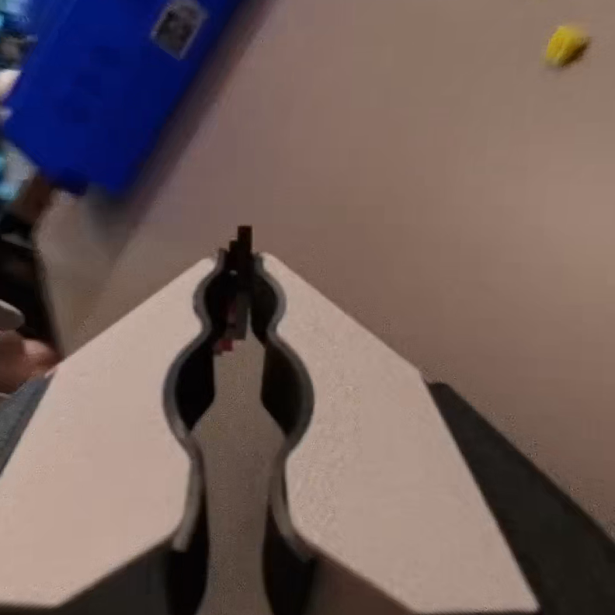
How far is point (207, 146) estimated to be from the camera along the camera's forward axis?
398 mm

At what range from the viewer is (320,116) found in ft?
0.982

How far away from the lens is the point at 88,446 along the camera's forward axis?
0.260ft

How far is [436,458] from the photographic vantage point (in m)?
0.083

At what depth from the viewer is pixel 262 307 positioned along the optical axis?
4.78 inches

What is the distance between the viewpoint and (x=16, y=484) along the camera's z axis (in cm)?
7.3

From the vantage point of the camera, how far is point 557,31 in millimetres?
204

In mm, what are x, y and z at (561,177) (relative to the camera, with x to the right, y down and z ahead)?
(67, -35, 178)

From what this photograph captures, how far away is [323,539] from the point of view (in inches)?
2.80

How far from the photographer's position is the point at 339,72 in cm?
30.3

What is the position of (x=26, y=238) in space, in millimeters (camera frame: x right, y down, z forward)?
(-425, -104, 894)

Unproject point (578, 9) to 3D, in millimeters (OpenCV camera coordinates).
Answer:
(80, -91, 202)
